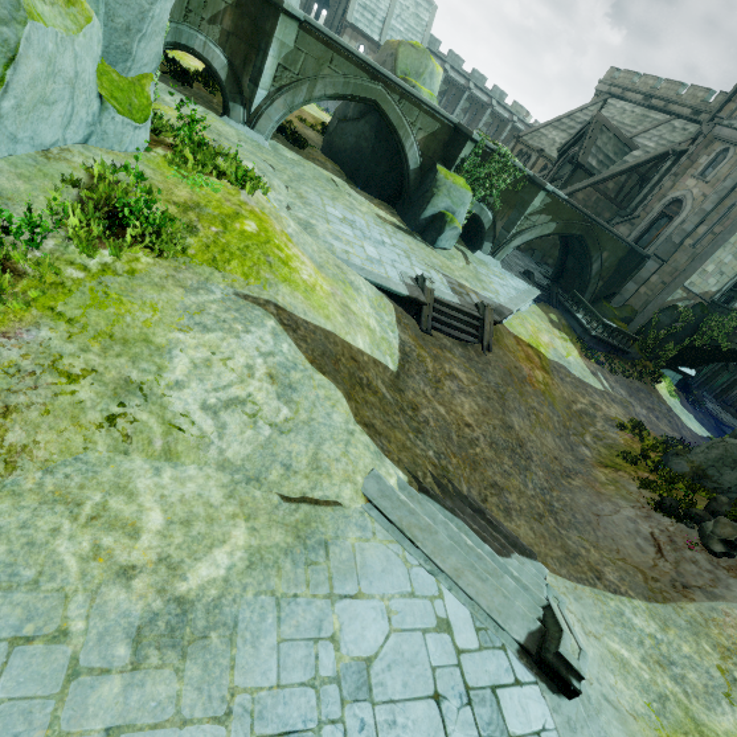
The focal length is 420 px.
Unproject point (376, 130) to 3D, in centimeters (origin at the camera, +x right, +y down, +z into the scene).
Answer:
(45, -1168, 2150)

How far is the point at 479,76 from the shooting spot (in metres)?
55.1

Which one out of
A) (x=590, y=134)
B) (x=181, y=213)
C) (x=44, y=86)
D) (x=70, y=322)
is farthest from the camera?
(x=590, y=134)

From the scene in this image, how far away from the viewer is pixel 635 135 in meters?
33.9

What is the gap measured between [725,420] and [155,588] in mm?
43051

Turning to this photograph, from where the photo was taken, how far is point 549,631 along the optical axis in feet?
20.2

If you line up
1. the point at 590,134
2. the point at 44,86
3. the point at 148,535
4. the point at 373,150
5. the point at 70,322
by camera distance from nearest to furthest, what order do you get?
the point at 148,535, the point at 70,322, the point at 44,86, the point at 373,150, the point at 590,134

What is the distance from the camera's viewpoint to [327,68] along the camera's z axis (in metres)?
18.6

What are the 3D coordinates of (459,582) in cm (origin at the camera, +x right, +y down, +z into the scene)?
(142, 333, 634)

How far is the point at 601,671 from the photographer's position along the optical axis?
285 inches

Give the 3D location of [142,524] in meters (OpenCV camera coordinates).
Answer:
(-2.59, 1.81, 4.93)

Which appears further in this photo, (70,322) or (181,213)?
(181,213)

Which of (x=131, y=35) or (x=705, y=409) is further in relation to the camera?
(x=705, y=409)

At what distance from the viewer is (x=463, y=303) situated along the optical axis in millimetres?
16886

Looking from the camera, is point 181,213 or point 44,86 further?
point 181,213

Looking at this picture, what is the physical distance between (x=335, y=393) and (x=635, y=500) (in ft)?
37.4

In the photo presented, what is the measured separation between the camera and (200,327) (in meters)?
7.00

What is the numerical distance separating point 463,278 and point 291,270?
11751 mm

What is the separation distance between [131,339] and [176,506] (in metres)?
2.58

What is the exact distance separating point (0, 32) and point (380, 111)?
16201 millimetres

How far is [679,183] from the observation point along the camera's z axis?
2773cm

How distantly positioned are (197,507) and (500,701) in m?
4.66

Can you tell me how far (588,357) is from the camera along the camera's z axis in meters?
24.4
